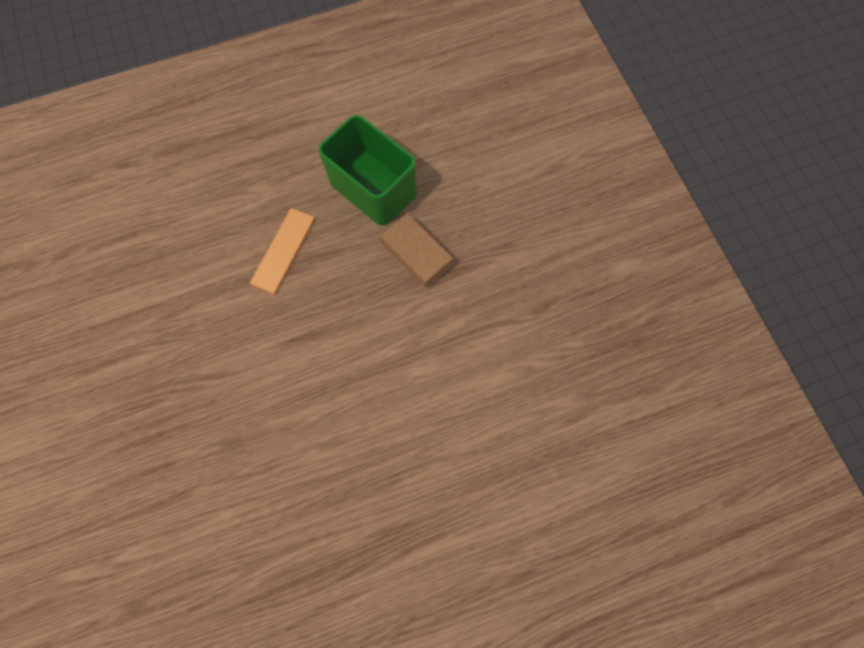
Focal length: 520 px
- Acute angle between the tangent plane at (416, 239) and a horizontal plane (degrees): 0
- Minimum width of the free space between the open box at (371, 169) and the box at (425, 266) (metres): 0.015
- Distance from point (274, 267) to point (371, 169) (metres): 0.193
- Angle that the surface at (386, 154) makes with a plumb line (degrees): 0
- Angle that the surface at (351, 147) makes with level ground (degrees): 89
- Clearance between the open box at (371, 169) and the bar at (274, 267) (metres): 0.051
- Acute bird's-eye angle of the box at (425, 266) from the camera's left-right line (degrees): 47
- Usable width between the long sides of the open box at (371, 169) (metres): 0.068
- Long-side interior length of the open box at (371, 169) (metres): 0.103
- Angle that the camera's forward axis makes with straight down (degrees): 16
